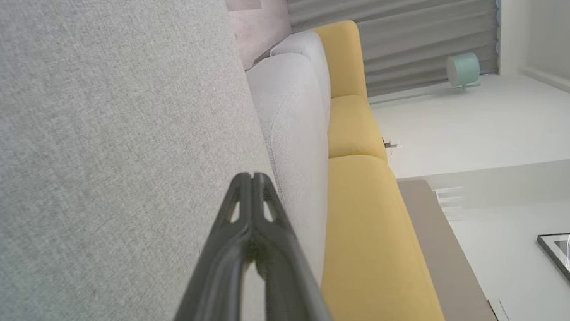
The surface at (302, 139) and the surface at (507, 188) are 171 cm apart.
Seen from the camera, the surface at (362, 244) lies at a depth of 111 cm.
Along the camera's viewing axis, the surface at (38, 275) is 10 cm out.
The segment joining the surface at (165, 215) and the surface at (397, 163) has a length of 217 cm.
